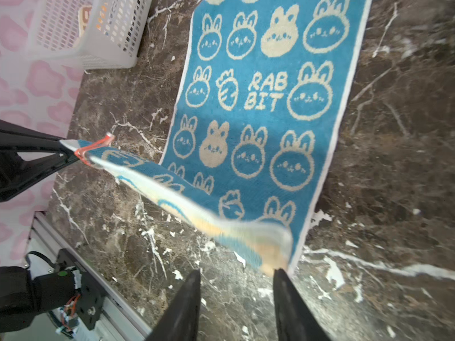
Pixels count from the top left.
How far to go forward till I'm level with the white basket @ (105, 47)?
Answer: 34 centimeters.
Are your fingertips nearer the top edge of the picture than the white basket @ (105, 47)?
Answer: No.
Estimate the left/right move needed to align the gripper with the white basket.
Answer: Left by 23 centimeters.
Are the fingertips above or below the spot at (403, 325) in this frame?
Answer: Above.
